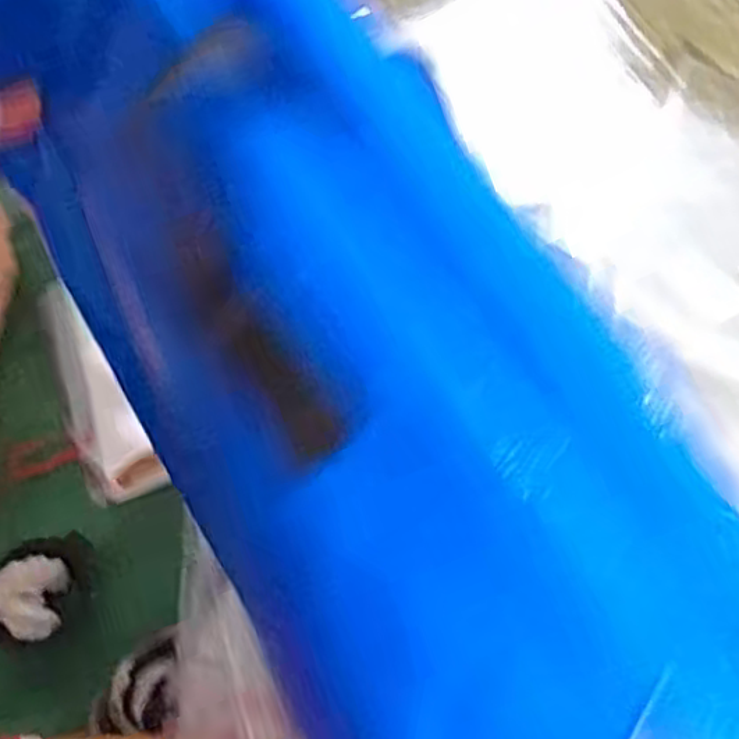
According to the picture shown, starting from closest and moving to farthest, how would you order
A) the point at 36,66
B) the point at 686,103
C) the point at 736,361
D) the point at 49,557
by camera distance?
the point at 36,66 → the point at 736,361 → the point at 686,103 → the point at 49,557

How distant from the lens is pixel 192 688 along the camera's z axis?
0.41 m

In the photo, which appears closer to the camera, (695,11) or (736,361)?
(736,361)

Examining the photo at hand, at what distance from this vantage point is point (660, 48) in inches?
24.01

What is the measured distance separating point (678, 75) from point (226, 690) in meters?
0.49

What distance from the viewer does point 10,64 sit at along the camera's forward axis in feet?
1.12

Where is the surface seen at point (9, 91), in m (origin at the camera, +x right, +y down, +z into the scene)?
(-0.153, -0.118, 0.352)

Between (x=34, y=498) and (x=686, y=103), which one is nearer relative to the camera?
(x=686, y=103)

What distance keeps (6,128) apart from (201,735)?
28.7 cm

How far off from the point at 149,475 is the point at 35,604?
17.3 cm

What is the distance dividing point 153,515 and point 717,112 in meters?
0.68

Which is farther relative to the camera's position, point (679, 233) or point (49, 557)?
point (49, 557)

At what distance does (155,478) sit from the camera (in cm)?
95.0

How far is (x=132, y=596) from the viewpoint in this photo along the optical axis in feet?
3.02

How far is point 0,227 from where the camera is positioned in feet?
3.16

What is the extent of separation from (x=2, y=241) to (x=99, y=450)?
10.38 inches

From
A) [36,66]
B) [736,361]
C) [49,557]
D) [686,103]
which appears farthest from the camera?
[49,557]

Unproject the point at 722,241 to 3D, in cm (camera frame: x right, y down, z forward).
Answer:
(21.3, -7.8, 52.9)

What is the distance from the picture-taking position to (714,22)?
0.62m

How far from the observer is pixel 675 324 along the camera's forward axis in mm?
507

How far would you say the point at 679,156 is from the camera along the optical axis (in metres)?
0.57

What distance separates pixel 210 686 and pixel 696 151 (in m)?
0.44

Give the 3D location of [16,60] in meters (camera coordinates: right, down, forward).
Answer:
(-0.146, -0.127, 0.340)
